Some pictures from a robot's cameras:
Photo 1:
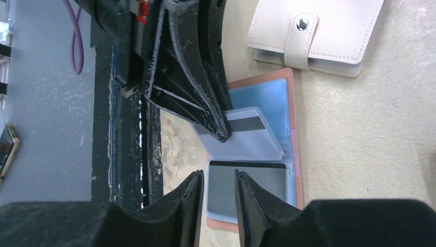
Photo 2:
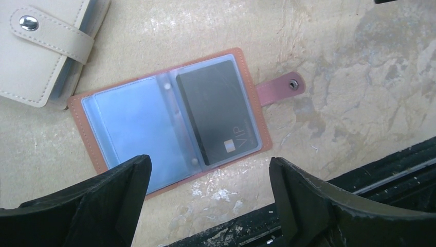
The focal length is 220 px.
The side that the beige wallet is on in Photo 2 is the left.
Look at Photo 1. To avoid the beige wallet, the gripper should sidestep left.
